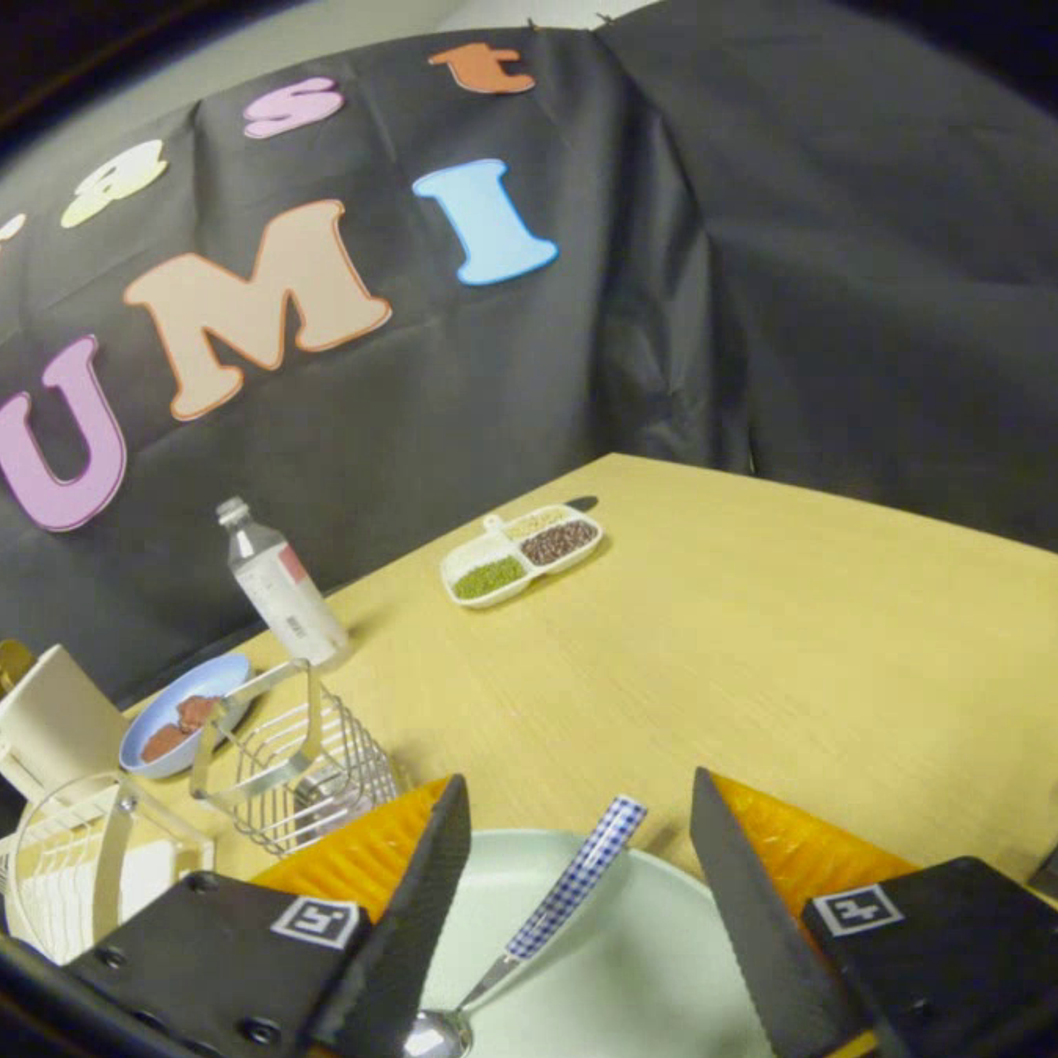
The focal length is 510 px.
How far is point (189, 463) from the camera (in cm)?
61.3
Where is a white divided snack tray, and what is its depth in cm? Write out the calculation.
Location: (498, 543)
Edge pixels: (443, 585), (584, 513)
Size in the image = sqrt((584 - 443)**2 + (585 - 513)**2) = 158 px
True size ~ 17.6 cm
Distance from the camera = focal length * true size / size in the image = 510 * 17.6 / 158 = 56.8 cm
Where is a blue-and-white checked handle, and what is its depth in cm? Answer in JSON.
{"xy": [603, 845], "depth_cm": 15.7}
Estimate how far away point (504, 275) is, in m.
0.708
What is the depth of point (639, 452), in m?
0.927
